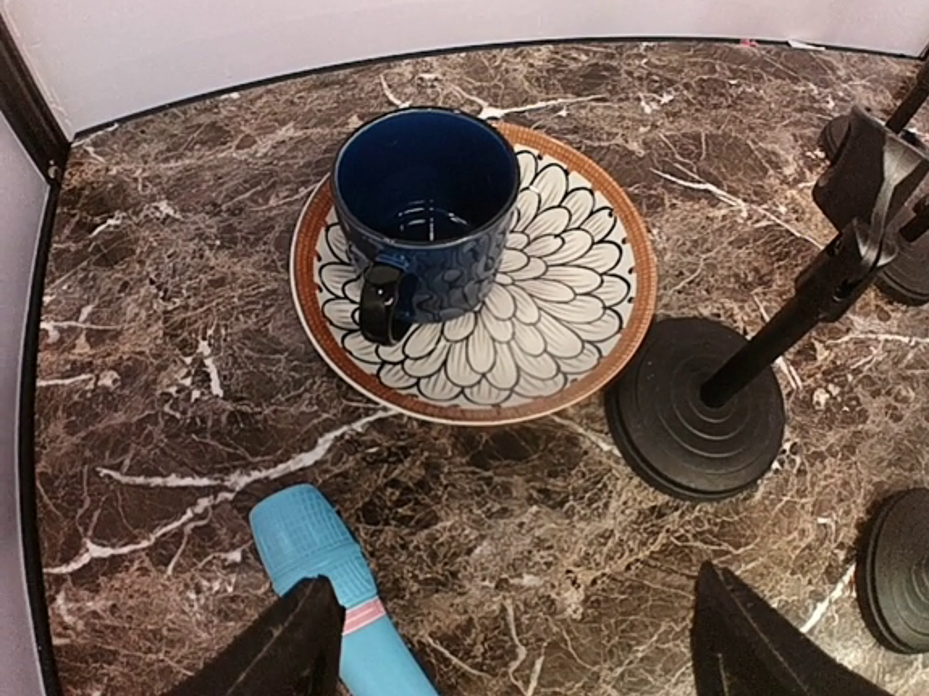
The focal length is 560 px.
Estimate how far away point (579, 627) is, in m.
0.245
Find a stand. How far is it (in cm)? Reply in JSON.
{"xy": [921, 561], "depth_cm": 25.5}
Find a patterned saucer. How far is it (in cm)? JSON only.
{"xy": [566, 314], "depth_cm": 32.2}
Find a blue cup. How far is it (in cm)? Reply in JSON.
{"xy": [425, 176], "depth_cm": 29.7}
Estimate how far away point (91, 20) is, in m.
0.312
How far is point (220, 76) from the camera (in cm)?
41.5
